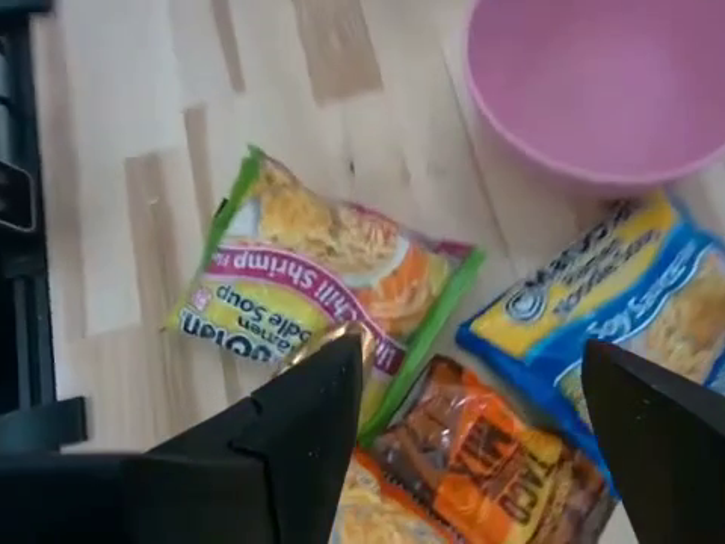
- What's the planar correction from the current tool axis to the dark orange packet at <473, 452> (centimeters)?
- Shift 1.1 centimeters to the right and 10.9 centimeters down.
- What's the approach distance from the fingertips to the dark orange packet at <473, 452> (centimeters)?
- Roughly 9.9 centimeters ahead of the tips.
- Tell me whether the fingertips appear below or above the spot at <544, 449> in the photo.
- In the photo, the fingertips are above the spot at <544, 449>.
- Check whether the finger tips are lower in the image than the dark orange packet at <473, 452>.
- No.
